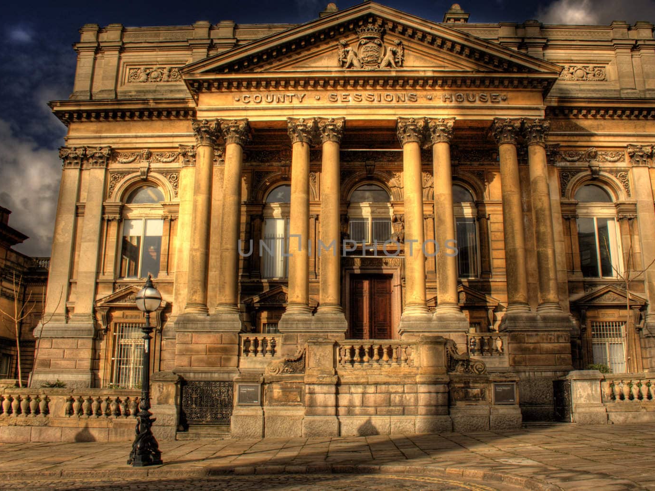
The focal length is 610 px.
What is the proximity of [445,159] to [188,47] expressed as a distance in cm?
1334

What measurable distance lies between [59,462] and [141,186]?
16350 mm

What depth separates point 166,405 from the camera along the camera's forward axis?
17.7 m

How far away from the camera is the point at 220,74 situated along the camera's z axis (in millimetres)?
23797

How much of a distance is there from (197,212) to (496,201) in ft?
40.5

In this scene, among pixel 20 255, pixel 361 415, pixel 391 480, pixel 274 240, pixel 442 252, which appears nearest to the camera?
pixel 391 480

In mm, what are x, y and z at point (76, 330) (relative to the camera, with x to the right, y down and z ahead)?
(-10132, 3442, 25014)

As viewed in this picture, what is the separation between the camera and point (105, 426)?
54.0 ft

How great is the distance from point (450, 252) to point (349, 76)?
7821mm

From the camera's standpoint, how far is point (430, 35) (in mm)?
23653

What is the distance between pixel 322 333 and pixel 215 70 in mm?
10966

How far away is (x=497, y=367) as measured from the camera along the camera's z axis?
21.2 metres

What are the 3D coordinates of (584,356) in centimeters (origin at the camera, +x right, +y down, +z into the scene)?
(1018, 441, 2396)

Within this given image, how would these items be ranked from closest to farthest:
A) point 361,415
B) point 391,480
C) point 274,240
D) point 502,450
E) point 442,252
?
1. point 391,480
2. point 502,450
3. point 361,415
4. point 442,252
5. point 274,240

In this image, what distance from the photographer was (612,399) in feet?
55.6

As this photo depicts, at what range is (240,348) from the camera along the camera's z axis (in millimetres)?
21605

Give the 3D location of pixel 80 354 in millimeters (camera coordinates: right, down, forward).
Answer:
(-9871, 4340, 24740)

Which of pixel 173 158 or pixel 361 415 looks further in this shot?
pixel 173 158

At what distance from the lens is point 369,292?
83.3 ft

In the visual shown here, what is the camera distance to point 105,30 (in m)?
29.1

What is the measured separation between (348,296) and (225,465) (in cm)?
1387

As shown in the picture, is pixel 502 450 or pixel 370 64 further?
pixel 370 64
